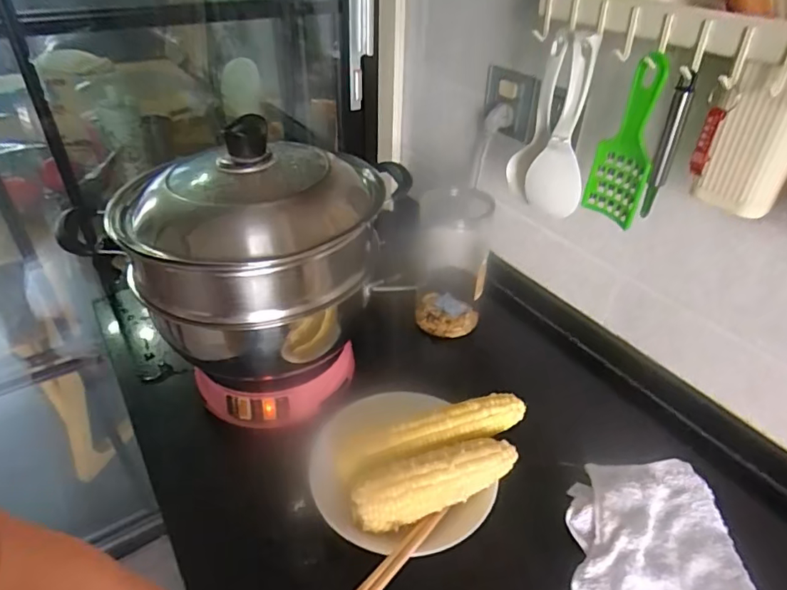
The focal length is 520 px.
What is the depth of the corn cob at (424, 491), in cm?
52.1
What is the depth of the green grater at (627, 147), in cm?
51.9
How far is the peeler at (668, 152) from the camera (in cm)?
49.3
